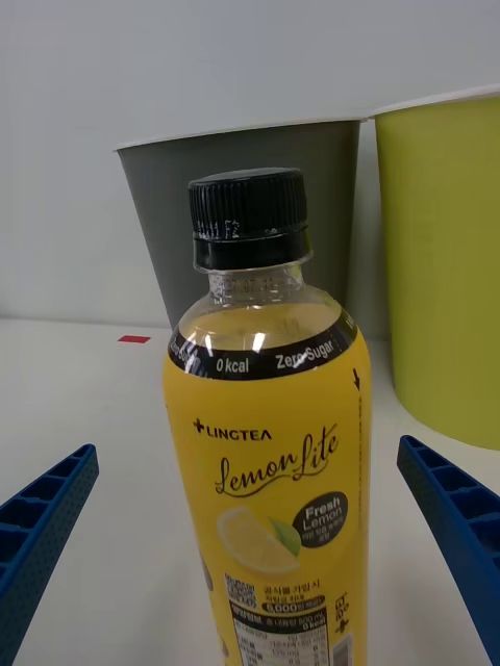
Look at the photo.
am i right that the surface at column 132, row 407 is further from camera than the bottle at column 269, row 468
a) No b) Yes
b

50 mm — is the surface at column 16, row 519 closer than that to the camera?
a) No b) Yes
a

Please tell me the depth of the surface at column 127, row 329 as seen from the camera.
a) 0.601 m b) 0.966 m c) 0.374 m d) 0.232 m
a

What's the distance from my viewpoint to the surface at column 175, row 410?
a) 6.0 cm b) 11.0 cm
b

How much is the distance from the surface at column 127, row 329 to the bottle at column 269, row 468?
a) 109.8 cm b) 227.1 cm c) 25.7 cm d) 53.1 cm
d

